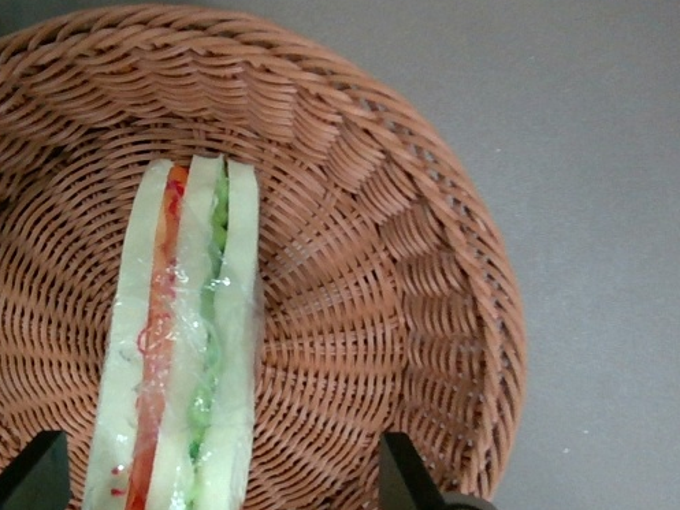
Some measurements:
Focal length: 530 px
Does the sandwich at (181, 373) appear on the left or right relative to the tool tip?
Going by the photo, left.
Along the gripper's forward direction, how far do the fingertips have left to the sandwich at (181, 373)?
Approximately 0.4 inches.
